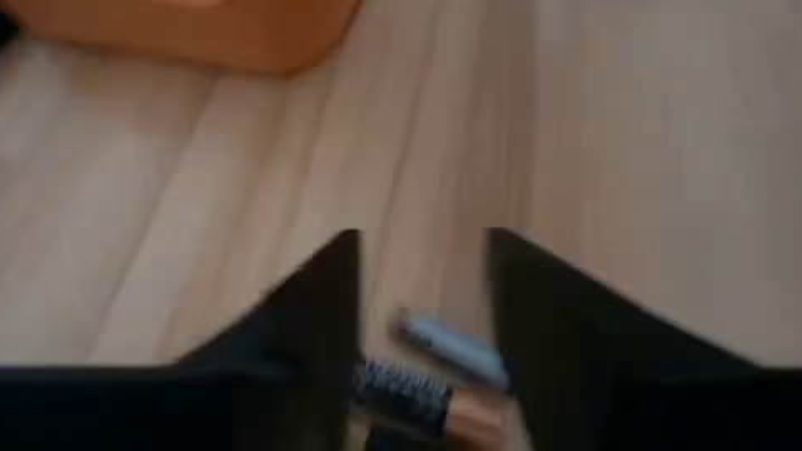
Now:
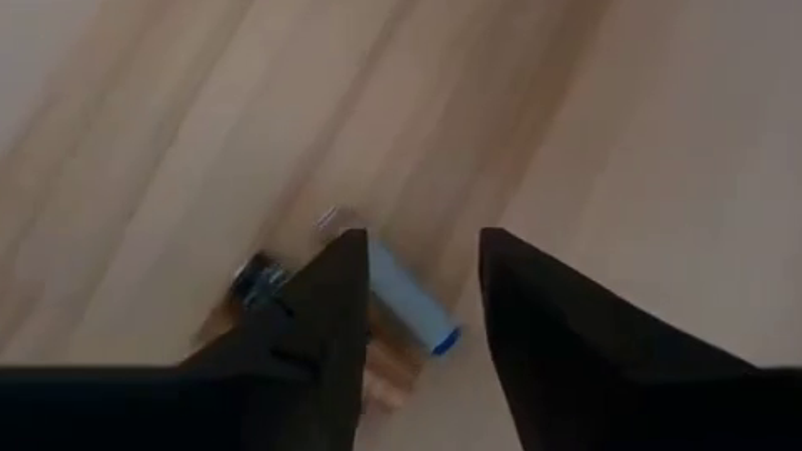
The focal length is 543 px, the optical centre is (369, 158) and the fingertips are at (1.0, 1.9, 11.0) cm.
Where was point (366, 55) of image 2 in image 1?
[383, 208]
